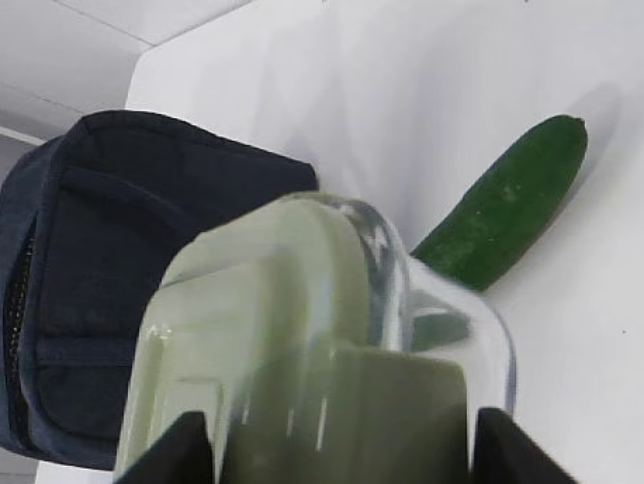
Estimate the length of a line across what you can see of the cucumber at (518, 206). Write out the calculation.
Actual size ≈ 4.0 cm
Edge pixels: (483, 175), (543, 228)
Size in pixels = √((543 − 483)² + (228 − 175)²) = 80 px
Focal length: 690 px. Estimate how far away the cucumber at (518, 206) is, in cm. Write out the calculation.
Distance from the camera = focal length × actual size / size in pixels = 690 × 4.0 / 80 = 34.5 cm
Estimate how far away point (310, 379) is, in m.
0.109
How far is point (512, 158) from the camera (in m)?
0.341
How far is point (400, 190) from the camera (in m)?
0.467
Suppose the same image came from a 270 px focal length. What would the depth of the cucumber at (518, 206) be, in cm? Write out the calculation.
Distance from the camera = focal length × actual size / size in pixels = 270 × 4.0 / 80 = 13.5 cm
